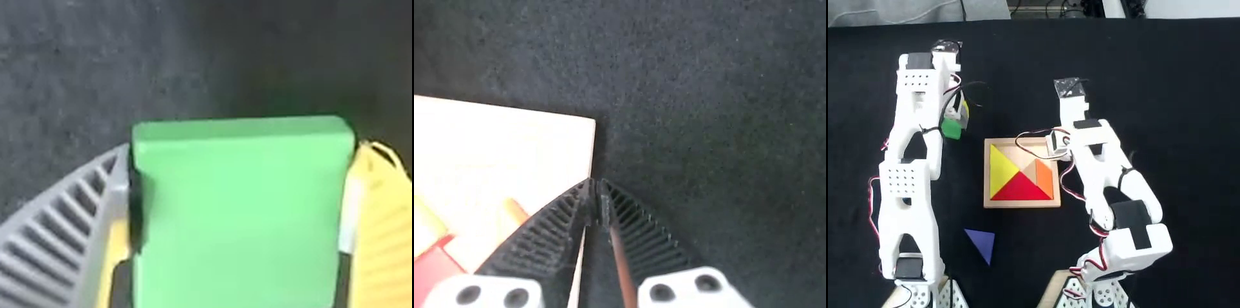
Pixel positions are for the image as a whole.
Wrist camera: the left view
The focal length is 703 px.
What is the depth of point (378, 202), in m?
0.114
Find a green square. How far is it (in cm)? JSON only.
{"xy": [241, 220], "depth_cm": 12.6}
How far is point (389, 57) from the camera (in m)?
0.138
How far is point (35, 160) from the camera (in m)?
0.149
